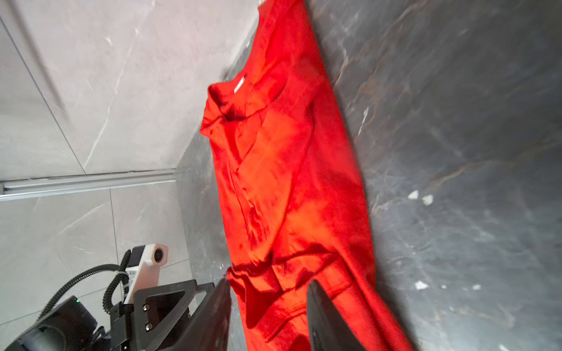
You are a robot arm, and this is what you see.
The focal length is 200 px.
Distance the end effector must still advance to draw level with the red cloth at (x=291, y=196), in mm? About 98 mm.
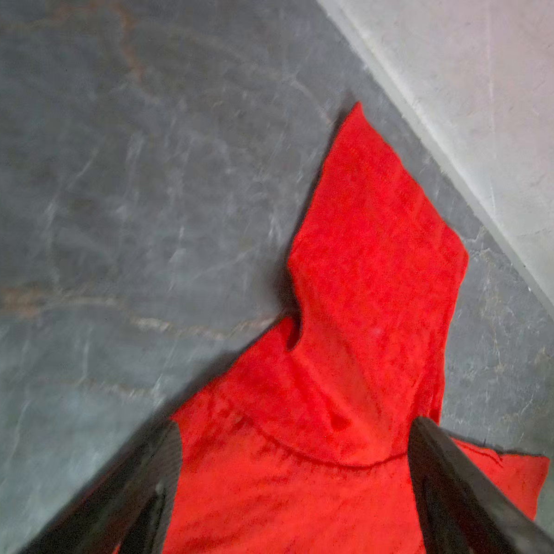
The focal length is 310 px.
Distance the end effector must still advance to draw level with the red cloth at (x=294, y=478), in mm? About 47 mm.
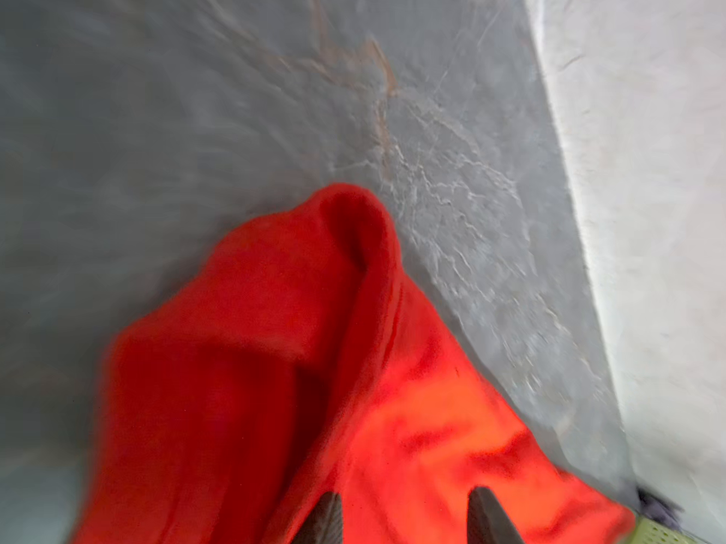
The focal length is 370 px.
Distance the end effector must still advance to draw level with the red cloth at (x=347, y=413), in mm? About 20 mm.
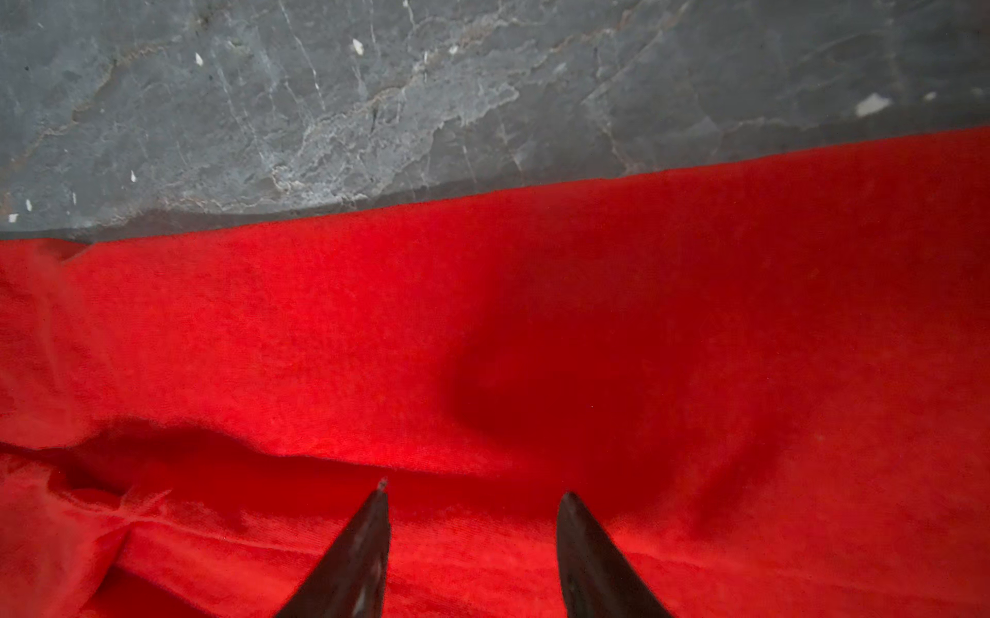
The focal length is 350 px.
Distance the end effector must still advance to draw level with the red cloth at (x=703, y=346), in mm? About 22 mm.
